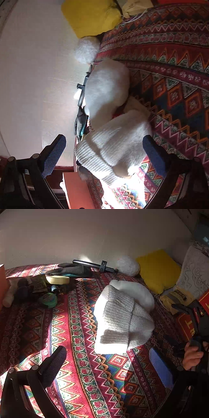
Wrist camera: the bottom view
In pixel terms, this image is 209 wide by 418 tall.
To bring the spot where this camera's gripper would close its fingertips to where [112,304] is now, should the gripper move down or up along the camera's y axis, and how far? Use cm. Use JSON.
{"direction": "up", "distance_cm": 6.1}

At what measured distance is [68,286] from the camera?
1.211 ft

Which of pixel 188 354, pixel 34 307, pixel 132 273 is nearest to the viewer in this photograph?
pixel 188 354

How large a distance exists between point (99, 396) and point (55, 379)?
0.321ft

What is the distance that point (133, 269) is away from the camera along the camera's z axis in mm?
677

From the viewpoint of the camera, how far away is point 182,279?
1.879ft

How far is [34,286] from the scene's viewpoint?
0.943 feet

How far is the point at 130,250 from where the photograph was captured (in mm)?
658

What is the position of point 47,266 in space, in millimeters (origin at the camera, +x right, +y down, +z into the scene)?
(-323, -266, 445)

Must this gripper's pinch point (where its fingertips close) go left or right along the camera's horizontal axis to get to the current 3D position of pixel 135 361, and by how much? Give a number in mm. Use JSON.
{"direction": "right", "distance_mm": 81}

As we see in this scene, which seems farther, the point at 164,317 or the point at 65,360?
the point at 164,317

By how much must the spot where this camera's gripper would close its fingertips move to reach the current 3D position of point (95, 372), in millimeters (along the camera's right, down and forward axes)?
(-23, 88, 62)

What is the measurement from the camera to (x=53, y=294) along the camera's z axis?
287mm

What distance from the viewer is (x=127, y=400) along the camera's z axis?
0.16m

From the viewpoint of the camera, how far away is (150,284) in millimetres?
687

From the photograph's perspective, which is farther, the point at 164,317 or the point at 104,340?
the point at 164,317

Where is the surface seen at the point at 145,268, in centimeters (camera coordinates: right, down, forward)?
(32.9, -36.4, 69.0)

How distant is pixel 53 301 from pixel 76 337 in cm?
13.7

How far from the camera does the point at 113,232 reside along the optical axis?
1.716 feet

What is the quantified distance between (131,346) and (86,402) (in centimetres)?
17.5

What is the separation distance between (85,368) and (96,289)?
31.6 cm

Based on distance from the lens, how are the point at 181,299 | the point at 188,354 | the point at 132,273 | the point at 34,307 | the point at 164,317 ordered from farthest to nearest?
the point at 132,273
the point at 181,299
the point at 164,317
the point at 34,307
the point at 188,354

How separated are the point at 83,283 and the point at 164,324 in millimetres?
422

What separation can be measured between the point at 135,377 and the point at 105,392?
8.8 cm

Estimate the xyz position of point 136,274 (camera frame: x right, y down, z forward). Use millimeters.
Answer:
(255, -317, 730)

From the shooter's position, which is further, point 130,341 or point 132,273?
point 132,273

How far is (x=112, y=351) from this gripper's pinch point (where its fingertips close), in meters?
0.11
